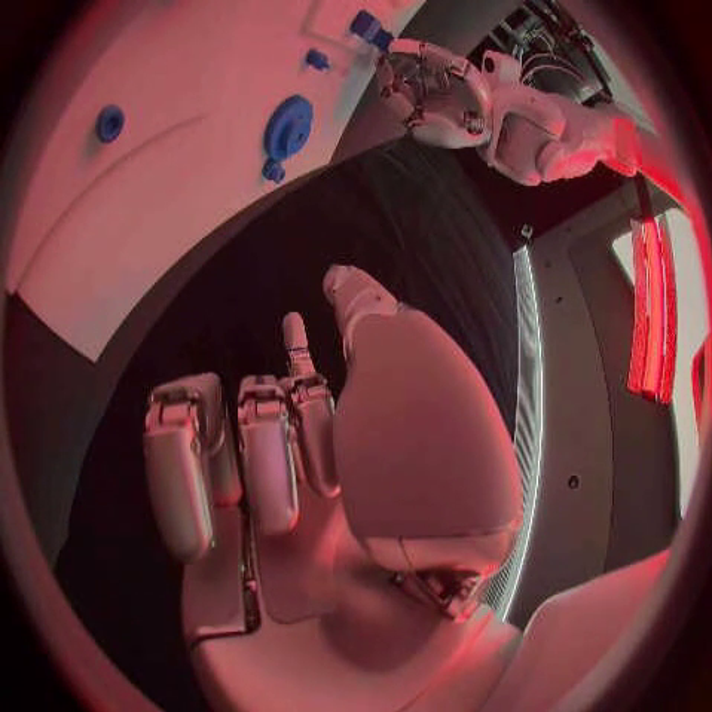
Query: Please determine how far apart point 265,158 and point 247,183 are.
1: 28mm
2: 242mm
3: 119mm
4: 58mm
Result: 1: 28mm
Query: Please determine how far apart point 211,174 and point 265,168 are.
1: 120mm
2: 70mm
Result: 2: 70mm
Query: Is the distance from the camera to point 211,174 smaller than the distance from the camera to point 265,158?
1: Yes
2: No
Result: 1: Yes
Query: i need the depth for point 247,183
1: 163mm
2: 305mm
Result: 1: 163mm
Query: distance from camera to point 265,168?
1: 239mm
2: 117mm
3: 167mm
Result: 3: 167mm
